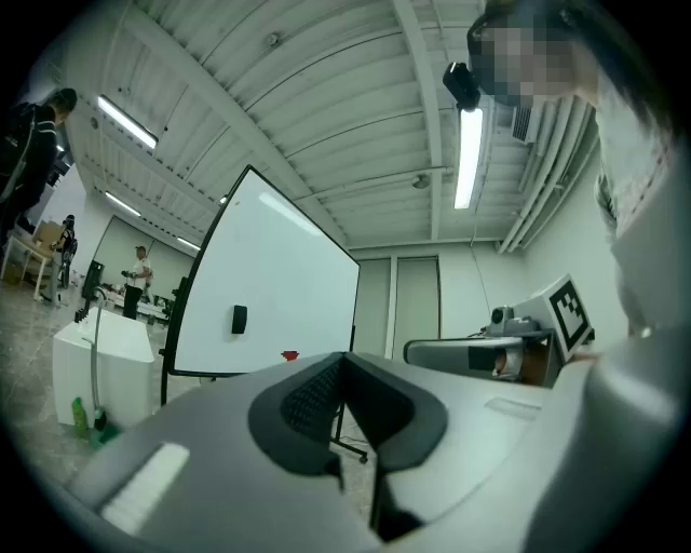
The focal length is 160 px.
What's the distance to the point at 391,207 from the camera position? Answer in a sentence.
I'd estimate 7.3 feet.
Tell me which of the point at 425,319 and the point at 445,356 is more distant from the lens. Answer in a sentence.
It's the point at 425,319.
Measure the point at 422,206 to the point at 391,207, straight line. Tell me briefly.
Straight line: 1.5 feet.
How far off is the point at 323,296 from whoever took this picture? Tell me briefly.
Depth: 3.3 feet.
